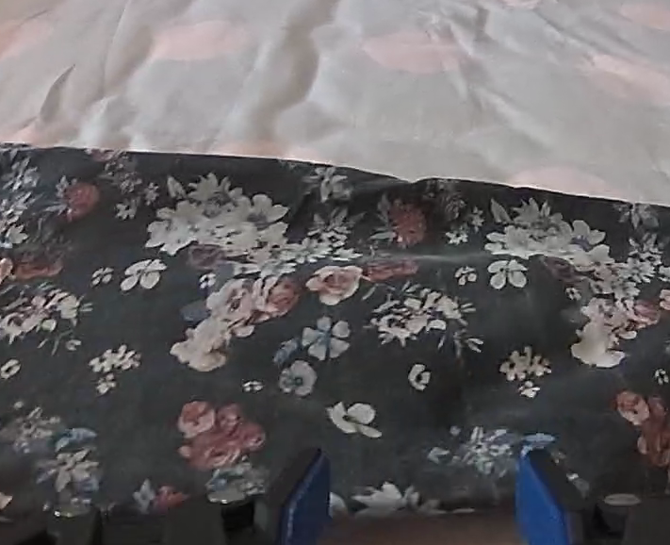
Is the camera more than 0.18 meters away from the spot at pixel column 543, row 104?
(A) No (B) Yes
(B)

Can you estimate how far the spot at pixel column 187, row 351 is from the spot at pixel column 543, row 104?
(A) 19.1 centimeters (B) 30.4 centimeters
(B)

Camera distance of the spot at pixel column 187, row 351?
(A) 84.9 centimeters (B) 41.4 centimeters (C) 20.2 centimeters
(C)

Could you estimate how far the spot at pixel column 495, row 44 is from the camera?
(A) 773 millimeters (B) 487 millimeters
(B)

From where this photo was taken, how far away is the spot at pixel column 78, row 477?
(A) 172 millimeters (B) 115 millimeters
(A)

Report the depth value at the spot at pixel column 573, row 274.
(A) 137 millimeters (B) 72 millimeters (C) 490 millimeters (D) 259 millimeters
(D)

